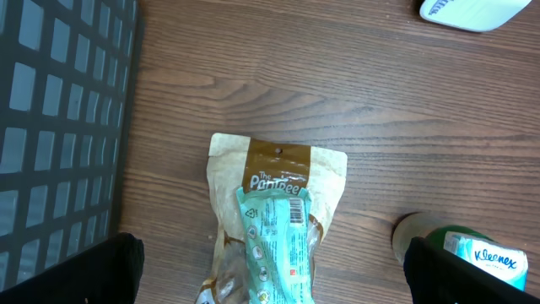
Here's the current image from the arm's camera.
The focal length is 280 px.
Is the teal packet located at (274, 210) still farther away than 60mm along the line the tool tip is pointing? Yes
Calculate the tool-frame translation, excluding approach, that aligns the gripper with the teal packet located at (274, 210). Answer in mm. 4mm to the right / 95mm down
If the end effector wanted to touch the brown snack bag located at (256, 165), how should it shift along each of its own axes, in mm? 15mm to the left / 68mm down / 186mm forward
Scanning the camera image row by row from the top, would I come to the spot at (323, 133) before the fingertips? Yes
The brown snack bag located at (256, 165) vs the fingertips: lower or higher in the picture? Higher
